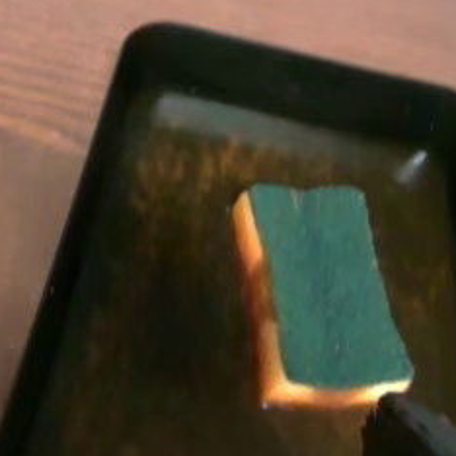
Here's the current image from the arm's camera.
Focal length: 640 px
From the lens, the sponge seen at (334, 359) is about 0.23 meters away.
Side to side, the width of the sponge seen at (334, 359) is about 0.05 meters.
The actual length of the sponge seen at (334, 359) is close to 0.09 meters.
